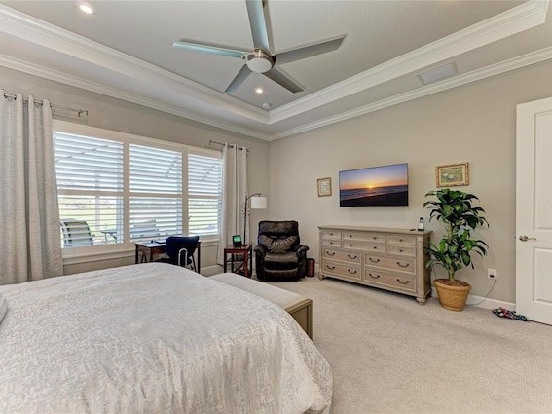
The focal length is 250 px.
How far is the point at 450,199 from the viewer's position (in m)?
2.94

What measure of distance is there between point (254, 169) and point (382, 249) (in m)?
3.02

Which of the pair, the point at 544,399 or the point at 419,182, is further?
the point at 419,182

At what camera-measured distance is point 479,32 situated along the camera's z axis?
8.19ft

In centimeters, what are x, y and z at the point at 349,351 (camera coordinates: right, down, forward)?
(64, 125, 217)

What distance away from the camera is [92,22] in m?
2.41

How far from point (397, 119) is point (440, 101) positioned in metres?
0.56

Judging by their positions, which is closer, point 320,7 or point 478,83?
point 320,7

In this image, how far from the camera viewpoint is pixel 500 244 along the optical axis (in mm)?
2942

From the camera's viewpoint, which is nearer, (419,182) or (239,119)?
(419,182)

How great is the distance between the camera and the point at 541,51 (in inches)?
103

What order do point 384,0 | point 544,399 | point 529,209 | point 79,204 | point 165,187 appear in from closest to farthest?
point 544,399 < point 384,0 < point 529,209 < point 79,204 < point 165,187

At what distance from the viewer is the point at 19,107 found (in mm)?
2699

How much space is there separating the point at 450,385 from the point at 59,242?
4054mm

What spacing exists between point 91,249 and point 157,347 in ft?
9.52

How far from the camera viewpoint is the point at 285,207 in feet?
17.6

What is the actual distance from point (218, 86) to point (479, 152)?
356 cm

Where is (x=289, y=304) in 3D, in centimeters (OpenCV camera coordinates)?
(10, 73, 188)

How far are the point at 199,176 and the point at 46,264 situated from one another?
2.35 metres

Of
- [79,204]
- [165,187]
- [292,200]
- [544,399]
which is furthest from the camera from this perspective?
[292,200]

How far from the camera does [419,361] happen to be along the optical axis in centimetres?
201

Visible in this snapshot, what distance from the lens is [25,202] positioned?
277 centimetres

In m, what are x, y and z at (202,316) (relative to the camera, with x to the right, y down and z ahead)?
(-0.39, 0.59, 1.34)
